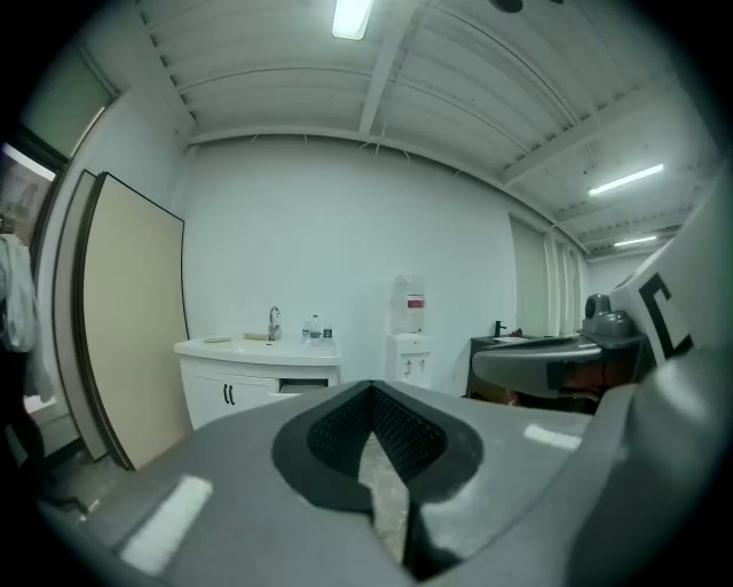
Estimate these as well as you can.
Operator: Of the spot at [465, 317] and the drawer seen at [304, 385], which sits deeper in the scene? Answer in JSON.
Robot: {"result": "spot at [465, 317]"}
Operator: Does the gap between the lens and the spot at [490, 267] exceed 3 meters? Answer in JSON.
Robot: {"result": false}
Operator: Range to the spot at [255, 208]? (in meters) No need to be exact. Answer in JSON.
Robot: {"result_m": 1.3}
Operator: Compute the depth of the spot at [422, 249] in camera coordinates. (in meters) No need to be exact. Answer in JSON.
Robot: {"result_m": 1.6}
